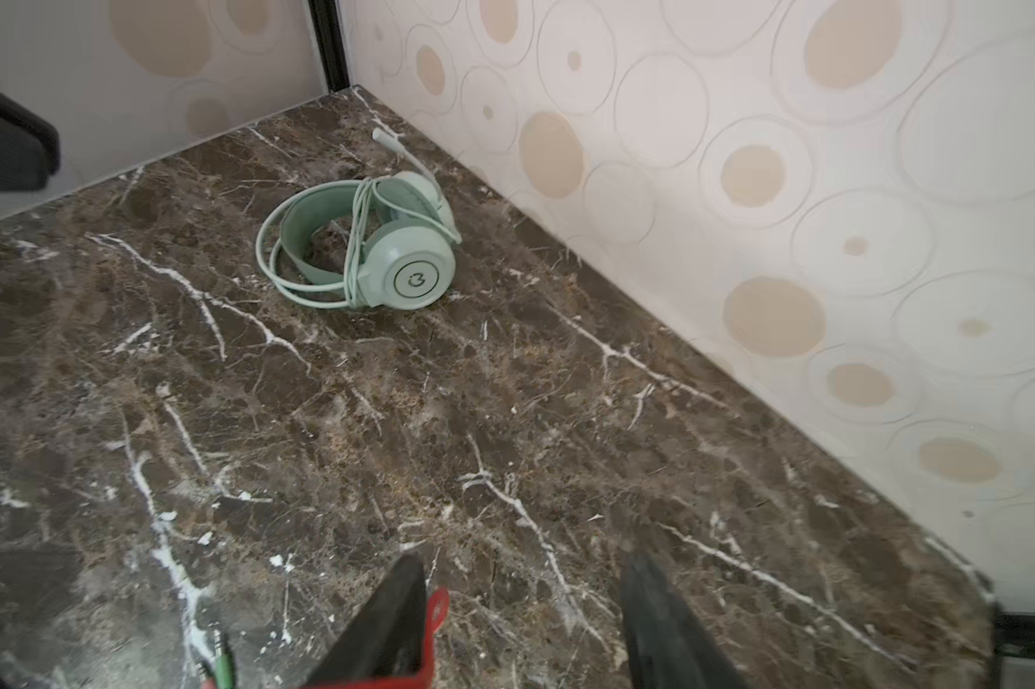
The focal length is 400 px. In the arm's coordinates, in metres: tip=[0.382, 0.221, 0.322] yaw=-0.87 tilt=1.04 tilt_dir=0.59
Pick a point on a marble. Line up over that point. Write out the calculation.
Marble: pixel (218, 446)
Going straight down, the gripper lands at: (458, 603)
Gap right in the image ≈ -0.238 m
Gap up in the image ≈ 0.121 m
Image right, in the arm's axes = (cos(yaw), sin(yaw)) = (cos(-0.87), sin(-0.87)) = (0.645, -0.764)
Image up, in the arm's axes = (-sin(yaw), cos(yaw)) = (0.764, 0.645)
Move = gap right × image right + gap up × image up = -0.238 × (0.645, -0.764) + 0.121 × (0.764, 0.645) = (-0.061, 0.260) m
Target = tip + move = (0.382, 0.221) + (-0.061, 0.260) = (0.321, 0.481) m
Length of the move = √((-0.061)² + 0.260²) = 0.267 m
Already lined up (within 0.02 m)? 0.267 ≥ 0.02, so no
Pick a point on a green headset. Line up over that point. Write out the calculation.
Green headset: pixel (398, 272)
Going straight down, the gripper lands at: (458, 603)
Gap right in the image ≈ -0.091 m
Gap up in the image ≈ 0.284 m
Image right, in the arm's axes = (cos(yaw), sin(yaw)) = (cos(-0.87), sin(-0.87)) = (0.645, -0.764)
Image up, in the arm's axes = (-sin(yaw), cos(yaw)) = (0.764, 0.645)
Move = gap right × image right + gap up × image up = -0.091 × (0.645, -0.764) + 0.284 × (0.764, 0.645) = (0.158, 0.253) m
Target = tip + move = (0.382, 0.221) + (0.158, 0.253) = (0.540, 0.474) m
Length of the move = √(0.158² + 0.253²) = 0.298 m
Already lined up (within 0.02 m)? 0.298 ≥ 0.02, so no
